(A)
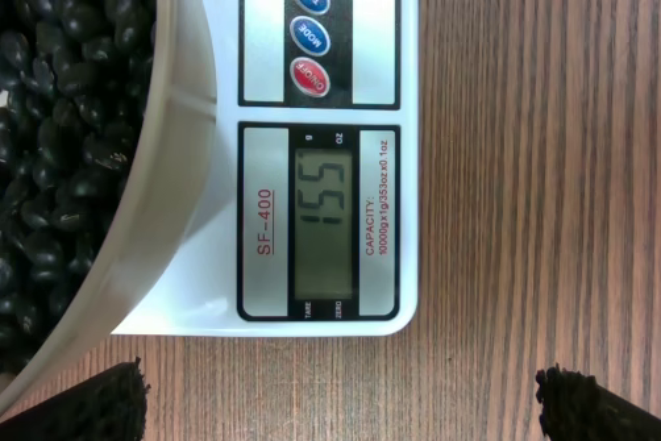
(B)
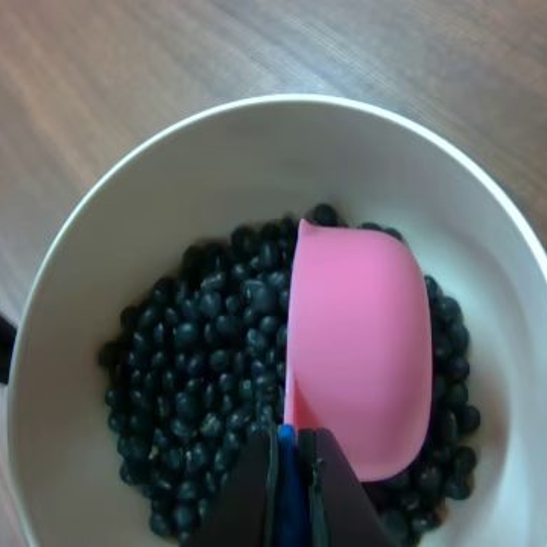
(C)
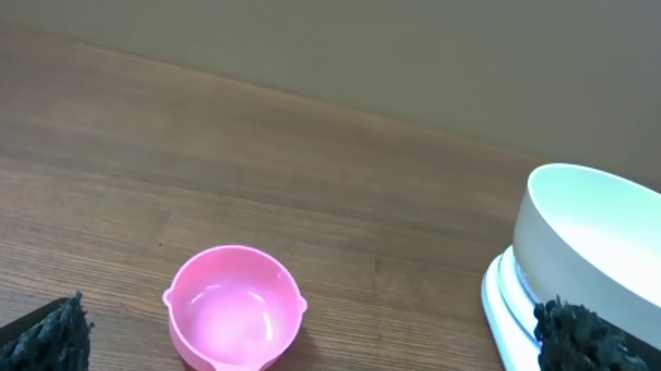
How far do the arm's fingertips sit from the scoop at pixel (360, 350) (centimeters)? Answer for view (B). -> 3.8 cm.
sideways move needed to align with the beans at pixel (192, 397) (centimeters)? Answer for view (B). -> 3.7 cm to the left.
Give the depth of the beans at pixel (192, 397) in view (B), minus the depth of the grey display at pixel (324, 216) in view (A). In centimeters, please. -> 2.8 cm.
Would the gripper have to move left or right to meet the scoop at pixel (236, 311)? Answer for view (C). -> Left.
